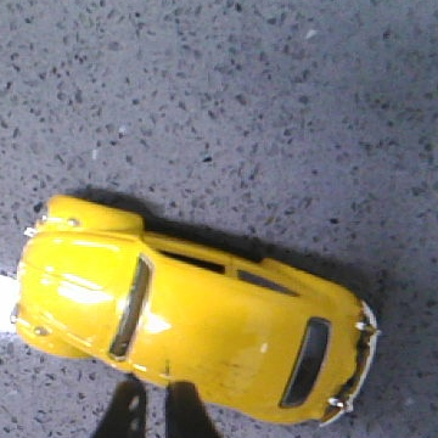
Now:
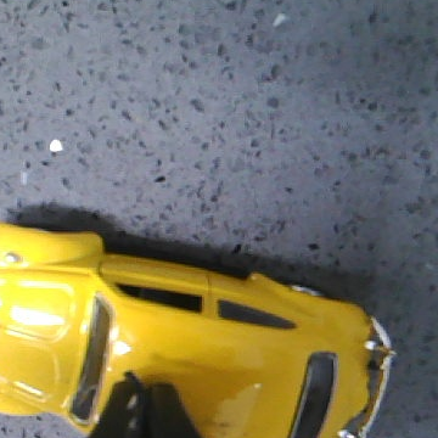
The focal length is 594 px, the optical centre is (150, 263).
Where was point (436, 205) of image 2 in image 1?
[437, 189]
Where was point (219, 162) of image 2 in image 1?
[257, 147]
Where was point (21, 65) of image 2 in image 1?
[99, 62]
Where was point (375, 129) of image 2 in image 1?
[387, 125]
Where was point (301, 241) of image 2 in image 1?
[323, 216]
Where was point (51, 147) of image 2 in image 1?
[119, 130]
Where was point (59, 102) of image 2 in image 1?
[127, 93]
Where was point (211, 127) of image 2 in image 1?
[251, 117]
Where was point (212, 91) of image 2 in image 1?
[253, 89]
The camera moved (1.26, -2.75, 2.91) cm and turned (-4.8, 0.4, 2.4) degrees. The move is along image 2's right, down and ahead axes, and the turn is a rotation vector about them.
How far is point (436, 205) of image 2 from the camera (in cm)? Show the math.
Same point in image 1: (437, 189)
Lens distortion: small
Without the rotation = (437, 189) rotated by (4.8, -0.4, -2.4) degrees = (432, 126)
Disparity in y = 126 - 205 = -79 px
Pixels from centre = 126 - 263 = -137 px
Depth = (focal length * move down - pixels from centre * move ahead) / disparity = (594 * (-2.75) - (-137) * 2.91) / (-79) = (-1633.5 - (-398.67)) / (-79) = -1234.83 / (-79) = 15.6 cm
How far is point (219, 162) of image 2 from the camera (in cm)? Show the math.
Same point in image 1: (257, 147)
Lens distortion: small
Without the rotation = (257, 147) rotated by (4.8, -0.4, -2.4) degrees = (249, 90)
Disparity in y = 90 - 162 = -72 px
Pixels from centre = 90 - 263 = -173 px
Depth = (focal length * move down - pixels from centre * move ahead) / disparity = (594 * (-2.75) - (-173) * 2.91) / (-72) = (-1633.5 - (-503.43)) / (-72) = -1130.07 / (-72) = 15.7 cm
